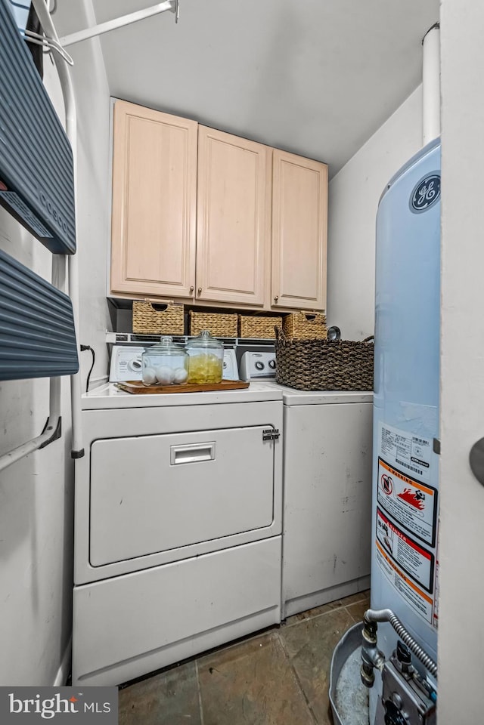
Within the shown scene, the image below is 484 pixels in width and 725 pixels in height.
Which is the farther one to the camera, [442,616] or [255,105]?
[255,105]

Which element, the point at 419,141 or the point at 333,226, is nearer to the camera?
the point at 419,141

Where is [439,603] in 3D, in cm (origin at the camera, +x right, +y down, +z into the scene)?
(25, 31, 34)

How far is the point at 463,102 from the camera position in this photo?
0.32m

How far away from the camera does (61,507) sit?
2.83ft

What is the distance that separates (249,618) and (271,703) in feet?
0.74

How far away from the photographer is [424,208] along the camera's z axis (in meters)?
0.58

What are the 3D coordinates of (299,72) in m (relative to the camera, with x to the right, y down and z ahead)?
(0.30, -1.50, 1.40)

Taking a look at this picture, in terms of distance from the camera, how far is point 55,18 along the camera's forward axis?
87 cm

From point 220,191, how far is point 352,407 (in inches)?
60.0

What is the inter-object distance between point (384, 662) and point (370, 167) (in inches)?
93.4

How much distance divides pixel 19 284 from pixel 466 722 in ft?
2.67

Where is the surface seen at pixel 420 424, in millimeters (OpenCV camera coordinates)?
(393, 137, 593)

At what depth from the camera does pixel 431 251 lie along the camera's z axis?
568mm

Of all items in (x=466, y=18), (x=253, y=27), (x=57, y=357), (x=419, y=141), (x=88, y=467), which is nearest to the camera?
(x=466, y=18)

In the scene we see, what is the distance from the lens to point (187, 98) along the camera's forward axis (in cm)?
156

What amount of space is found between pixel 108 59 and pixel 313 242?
4.82 feet

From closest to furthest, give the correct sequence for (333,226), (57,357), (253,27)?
(57,357), (253,27), (333,226)

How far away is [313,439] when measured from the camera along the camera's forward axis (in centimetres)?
114

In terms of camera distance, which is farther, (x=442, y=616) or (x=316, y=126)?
(x=316, y=126)

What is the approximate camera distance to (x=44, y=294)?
484 mm

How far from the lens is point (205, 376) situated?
117 cm

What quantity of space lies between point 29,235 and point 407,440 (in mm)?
1034
